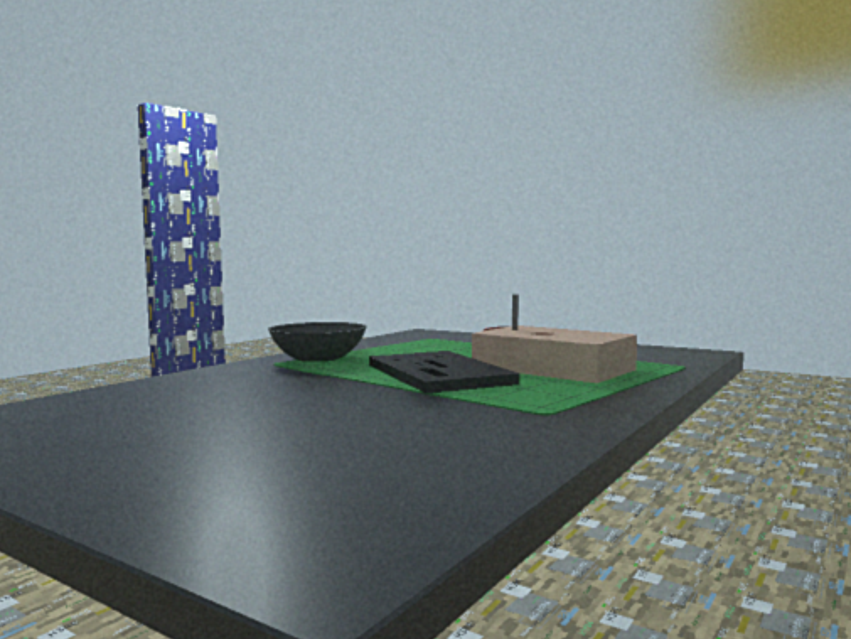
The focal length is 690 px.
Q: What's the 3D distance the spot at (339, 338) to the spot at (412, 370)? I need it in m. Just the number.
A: 0.150
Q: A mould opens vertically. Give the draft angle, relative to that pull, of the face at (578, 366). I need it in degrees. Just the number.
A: 0
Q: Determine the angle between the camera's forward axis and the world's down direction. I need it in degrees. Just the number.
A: 84
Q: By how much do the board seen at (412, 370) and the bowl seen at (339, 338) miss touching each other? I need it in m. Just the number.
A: 0.041
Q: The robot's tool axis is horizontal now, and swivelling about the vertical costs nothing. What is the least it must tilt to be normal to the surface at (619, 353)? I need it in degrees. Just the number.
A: 0
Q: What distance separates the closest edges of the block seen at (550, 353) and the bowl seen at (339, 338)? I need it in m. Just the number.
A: 0.151
